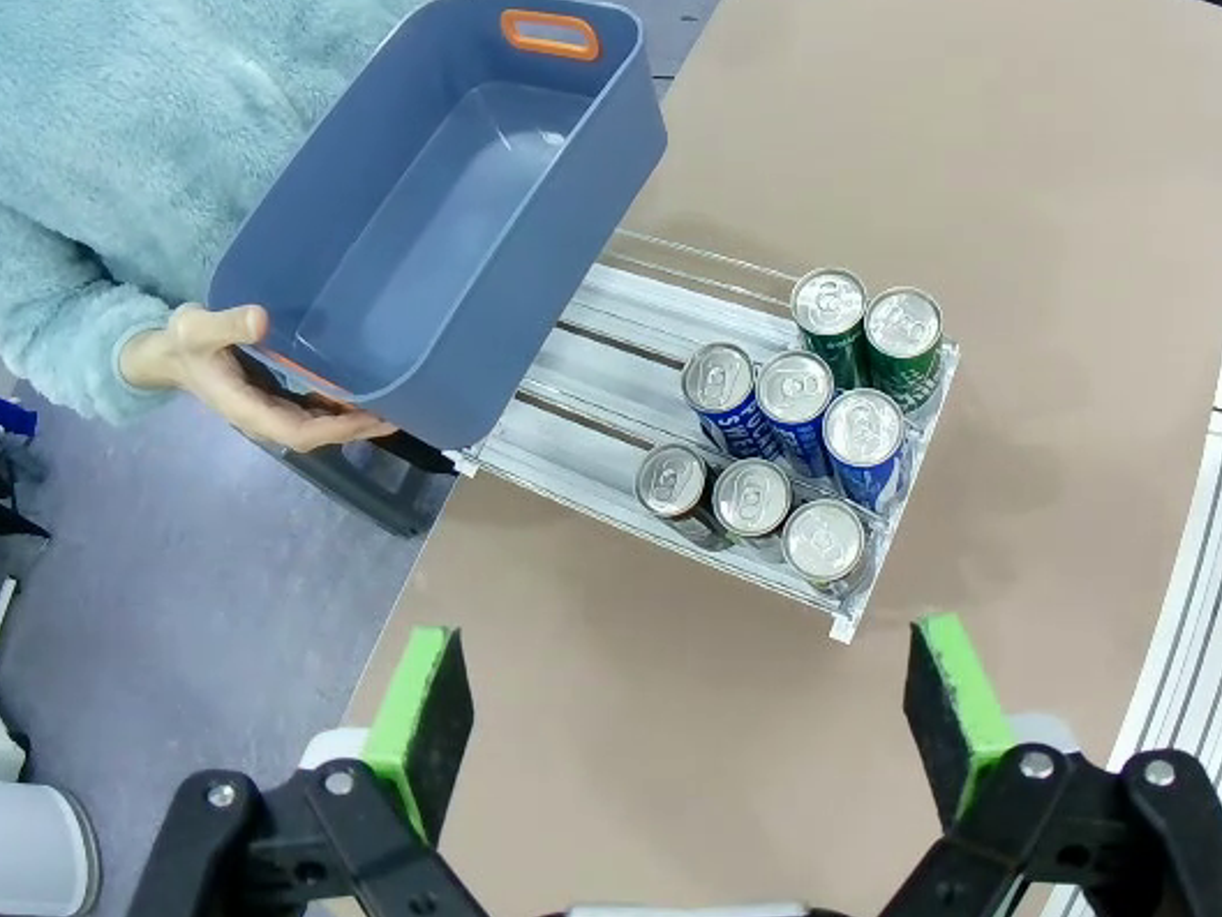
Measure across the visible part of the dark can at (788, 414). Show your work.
True size ≈ 3.7 cm
Edge pixels: (765, 414), (823, 414)
Apparent size = 823 − 765 = 58 px
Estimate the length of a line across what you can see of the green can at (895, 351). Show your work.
True size ≈ 4.8 cm
Edge pixels: (867, 351), (939, 351)
Apparent size = 939 − 867 = 72 px
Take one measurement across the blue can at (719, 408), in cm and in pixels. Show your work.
True size ≈ 3.8 cm
Edge pixels: (700, 415), (755, 397)
Apparent size = √((755 − 700)² + (415 − 397)²) = 58 px
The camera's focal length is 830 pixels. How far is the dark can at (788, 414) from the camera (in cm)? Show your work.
Depth = focal length × true size ÷ apparent size = 830 × 3.7 ÷ 58 = 52.9 cm
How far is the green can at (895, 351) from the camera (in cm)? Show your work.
Depth = focal length × true size ÷ apparent size = 830 × 4.8 ÷ 72 = 55.3 cm
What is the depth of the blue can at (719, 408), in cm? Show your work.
Depth = focal length × true size ÷ apparent size = 830 × 3.8 ÷ 58 = 54.4 cm
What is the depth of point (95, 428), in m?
2.148
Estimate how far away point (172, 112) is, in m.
0.509
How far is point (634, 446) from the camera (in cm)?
69.9
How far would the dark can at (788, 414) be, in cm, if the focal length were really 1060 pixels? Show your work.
Depth = focal length × true size ÷ apparent size = 1060 × 3.7 ÷ 58 = 67.6 cm
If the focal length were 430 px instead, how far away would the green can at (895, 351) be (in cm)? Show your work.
Depth = focal length × true size ÷ apparent size = 430 × 4.8 ÷ 72 = 28.7 cm
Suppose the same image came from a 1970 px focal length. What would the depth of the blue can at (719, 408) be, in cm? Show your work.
Depth = focal length × true size ÷ apparent size = 1970 × 3.8 ÷ 58 = 129.1 cm
